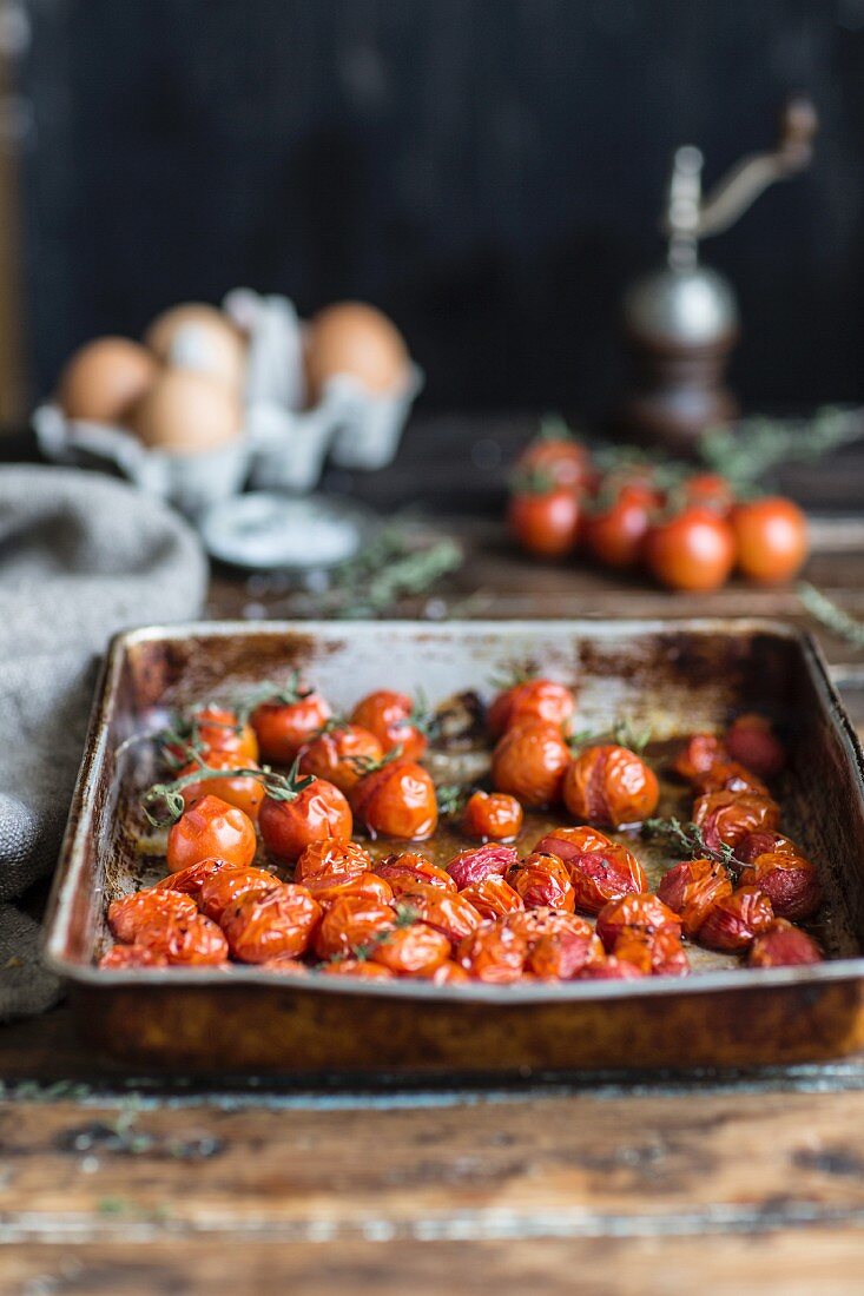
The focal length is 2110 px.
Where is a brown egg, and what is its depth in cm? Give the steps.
Location: (188, 414)
Endpoints: (131, 417), (241, 410)
Span in pixels = √((241 - 131)² + (417 - 410)²) = 110 px
Real span ≈ 4.4 cm
Distance from the camera = focal length · real span / span in pixels = 2110 · 4.4 / 110 = 84.4 cm
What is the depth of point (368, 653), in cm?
69.7
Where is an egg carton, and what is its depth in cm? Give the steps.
Location: (266, 422)
Endpoints: (44, 456), (422, 387)
Span in pixels = √((422 - 44)² + (456 - 387)²) = 384 px
Real span ≈ 16.2 cm
Distance from the camera = focal length · real span / span in pixels = 2110 · 16.2 / 384 = 89.0 cm
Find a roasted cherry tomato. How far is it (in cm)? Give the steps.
Location: (594, 866)
Endpoints: (546, 833), (635, 894)
Span in pixels = √((635 - 546)² + (894 - 833)²) = 108 px
Real span ≈ 3.2 cm
Distance from the camera = focal length · real span / span in pixels = 2110 · 3.2 / 108 = 62.5 cm
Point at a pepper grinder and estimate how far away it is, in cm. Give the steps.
Location: (697, 293)
Endpoints: (647, 441), (796, 96)
Span in pixels = √((796 - 647)² + (441 - 96)²) = 376 px
Real span ≈ 16.0 cm
Distance from the camera = focal length · real span / span in pixels = 2110 · 16.0 / 376 = 89.8 cm
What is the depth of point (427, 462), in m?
0.94
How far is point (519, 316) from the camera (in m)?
1.15
